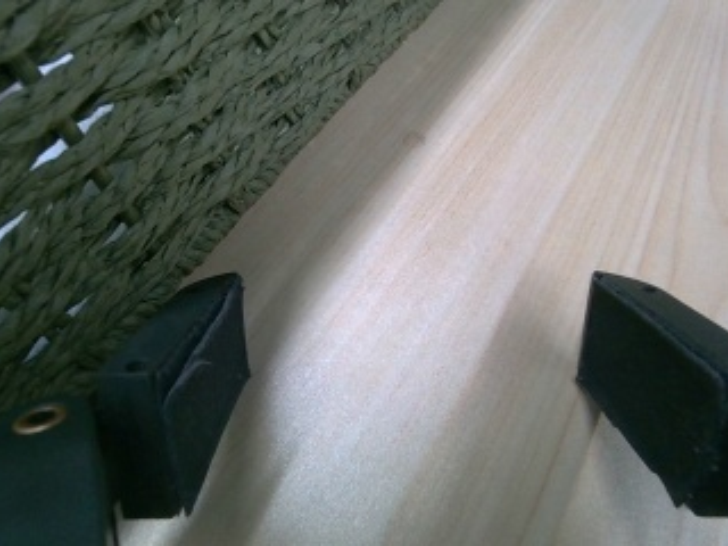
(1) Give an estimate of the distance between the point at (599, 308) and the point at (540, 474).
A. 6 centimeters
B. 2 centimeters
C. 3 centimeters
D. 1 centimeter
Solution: C
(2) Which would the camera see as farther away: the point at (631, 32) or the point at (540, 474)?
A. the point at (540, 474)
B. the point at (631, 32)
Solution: B
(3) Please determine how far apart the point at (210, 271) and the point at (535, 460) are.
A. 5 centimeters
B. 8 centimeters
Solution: B
